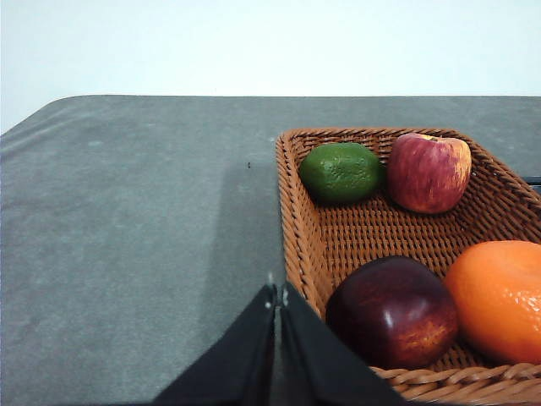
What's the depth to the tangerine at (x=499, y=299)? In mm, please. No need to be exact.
205 millimeters

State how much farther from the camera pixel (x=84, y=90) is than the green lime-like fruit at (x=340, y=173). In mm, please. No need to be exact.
359 millimeters

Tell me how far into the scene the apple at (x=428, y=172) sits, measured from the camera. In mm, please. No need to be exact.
326 millimeters

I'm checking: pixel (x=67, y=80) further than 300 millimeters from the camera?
Yes

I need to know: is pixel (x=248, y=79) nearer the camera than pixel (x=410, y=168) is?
No

